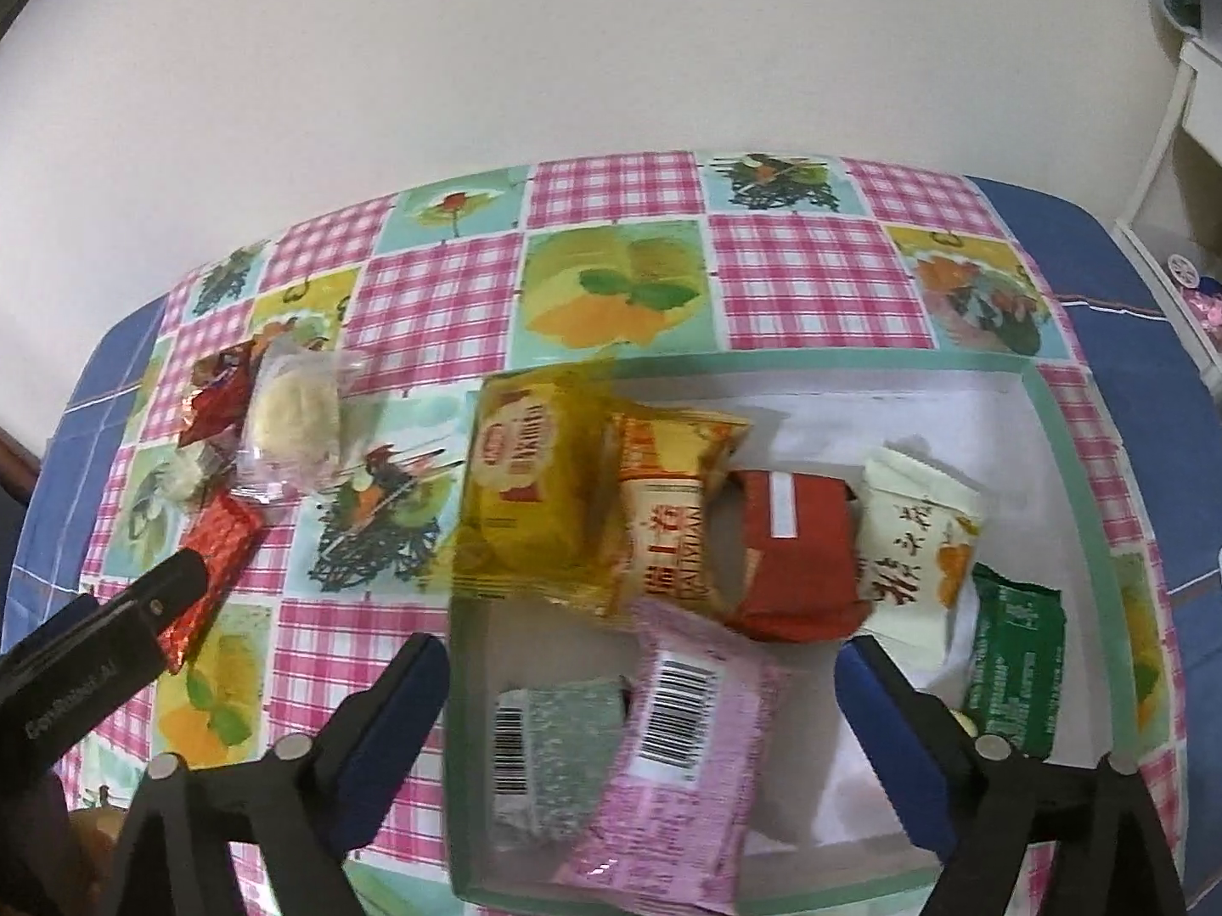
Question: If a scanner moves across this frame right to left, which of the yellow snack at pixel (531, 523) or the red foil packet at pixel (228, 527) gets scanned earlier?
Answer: the yellow snack

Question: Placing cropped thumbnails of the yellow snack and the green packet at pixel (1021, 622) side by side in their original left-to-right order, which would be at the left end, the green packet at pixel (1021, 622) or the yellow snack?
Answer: the yellow snack

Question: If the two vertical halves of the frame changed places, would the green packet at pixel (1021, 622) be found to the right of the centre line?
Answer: no

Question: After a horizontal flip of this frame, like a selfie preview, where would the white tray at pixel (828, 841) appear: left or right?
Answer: left

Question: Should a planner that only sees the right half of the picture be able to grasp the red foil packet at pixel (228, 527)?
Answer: no

